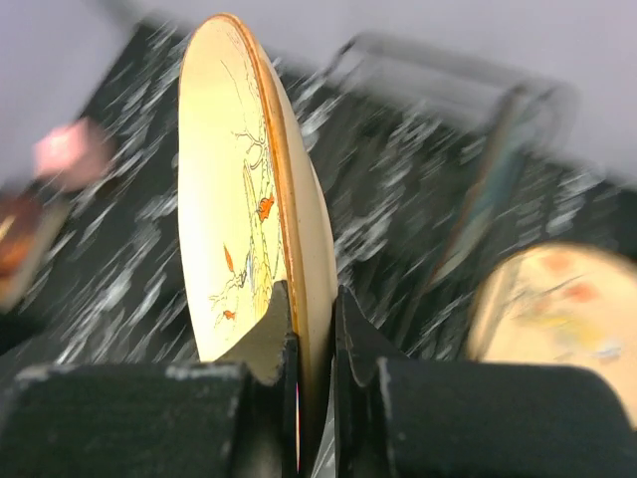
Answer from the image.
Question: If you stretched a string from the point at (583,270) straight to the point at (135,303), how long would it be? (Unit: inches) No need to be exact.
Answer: distance from the point at (583,270) to the point at (135,303) is roughly 22 in

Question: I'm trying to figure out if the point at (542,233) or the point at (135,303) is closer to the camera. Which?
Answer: When the point at (542,233) and the point at (135,303) are compared by distance to the camera, the closer is the point at (542,233).

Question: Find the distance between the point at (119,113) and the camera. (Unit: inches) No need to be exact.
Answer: Seen from the camera, the point at (119,113) lies at a depth of 24 in.

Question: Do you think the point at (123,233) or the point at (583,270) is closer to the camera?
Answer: Of the point at (123,233) and the point at (583,270), the camera is closer to the point at (583,270).

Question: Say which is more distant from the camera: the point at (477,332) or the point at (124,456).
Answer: In this photo, of the point at (477,332) and the point at (124,456), the more distant one is the point at (477,332).

